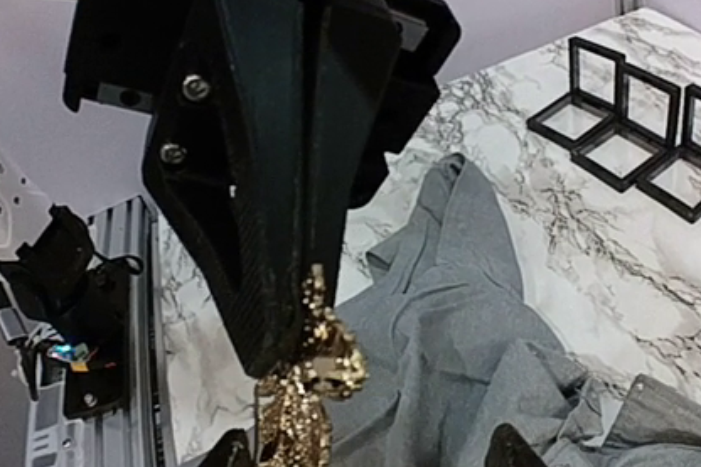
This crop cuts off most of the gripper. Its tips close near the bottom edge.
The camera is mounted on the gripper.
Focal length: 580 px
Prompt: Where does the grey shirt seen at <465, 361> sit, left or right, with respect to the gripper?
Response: Right.

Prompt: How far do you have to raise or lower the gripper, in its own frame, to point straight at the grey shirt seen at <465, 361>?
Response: 7.3 inches down.

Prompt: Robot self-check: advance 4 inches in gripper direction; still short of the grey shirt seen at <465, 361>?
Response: Yes.

